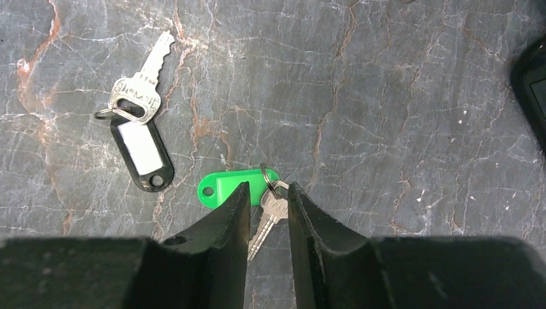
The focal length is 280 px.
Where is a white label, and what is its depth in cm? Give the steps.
Pixel: (139, 143)
Opposite edges: (129, 121), (152, 171)
Span in the image = sqrt((152 - 129)**2 + (171 - 121)**2) = 55 px
Physical span ~ 2.9 cm
Distance from the camera = focal length * physical span / span in the image = 280 * 2.9 / 55 = 14.8 cm
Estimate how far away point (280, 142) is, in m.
0.168
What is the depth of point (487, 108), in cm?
19.3
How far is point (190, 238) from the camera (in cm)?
7.5
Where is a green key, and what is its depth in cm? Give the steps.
Pixel: (219, 183)
Opposite edges: (197, 192), (267, 186)
Span in the image = sqrt((267 - 197)**2 + (192 - 186)**2) = 70 px
Physical span ~ 4.0 cm
Distance from the camera = focal length * physical span / span in the image = 280 * 4.0 / 70 = 16.0 cm
